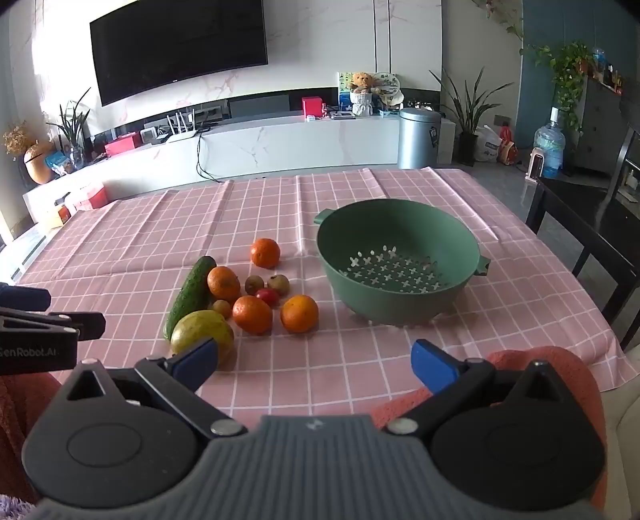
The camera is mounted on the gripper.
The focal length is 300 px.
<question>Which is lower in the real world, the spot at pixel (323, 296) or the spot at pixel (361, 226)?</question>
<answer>the spot at pixel (323, 296)</answer>
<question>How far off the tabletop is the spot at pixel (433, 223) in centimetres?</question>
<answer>about 5.9 cm</answer>
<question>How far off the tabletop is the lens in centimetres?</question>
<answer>about 27.1 cm</answer>
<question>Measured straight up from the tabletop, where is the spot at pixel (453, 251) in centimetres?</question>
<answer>about 4.2 cm</answer>
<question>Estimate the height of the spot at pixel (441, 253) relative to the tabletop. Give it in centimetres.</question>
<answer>about 2.7 cm</answer>
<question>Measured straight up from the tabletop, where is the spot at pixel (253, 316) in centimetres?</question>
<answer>about 3.0 cm</answer>
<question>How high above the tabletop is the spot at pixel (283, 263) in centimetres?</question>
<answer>about 0.0 cm</answer>
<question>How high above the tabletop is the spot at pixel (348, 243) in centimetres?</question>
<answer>about 3.3 cm</answer>
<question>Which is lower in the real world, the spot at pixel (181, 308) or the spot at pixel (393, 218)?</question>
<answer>the spot at pixel (181, 308)</answer>
